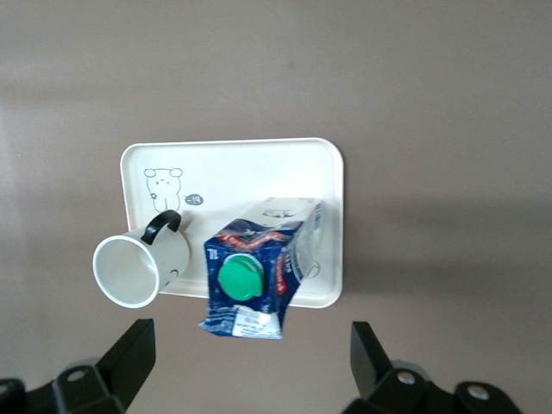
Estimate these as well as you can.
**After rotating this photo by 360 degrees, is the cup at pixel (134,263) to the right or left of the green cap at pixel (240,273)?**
Left.

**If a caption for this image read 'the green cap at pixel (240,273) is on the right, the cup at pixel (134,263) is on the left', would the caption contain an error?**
No.

